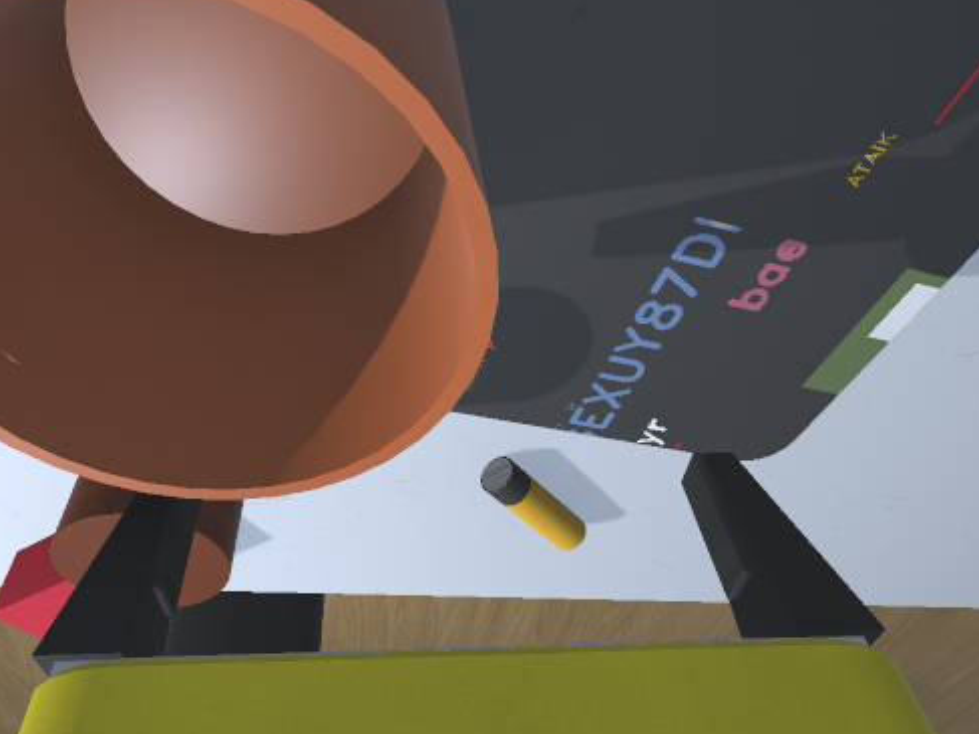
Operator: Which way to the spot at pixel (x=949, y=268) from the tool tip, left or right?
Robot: right
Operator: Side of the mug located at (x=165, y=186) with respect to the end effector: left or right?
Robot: left
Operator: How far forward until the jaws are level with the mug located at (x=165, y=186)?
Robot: 6.4 centimetres
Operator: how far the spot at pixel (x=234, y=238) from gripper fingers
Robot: 8.1 centimetres
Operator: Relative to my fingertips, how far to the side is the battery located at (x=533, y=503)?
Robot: right by 3.9 centimetres
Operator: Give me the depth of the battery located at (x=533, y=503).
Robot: 25.0 centimetres
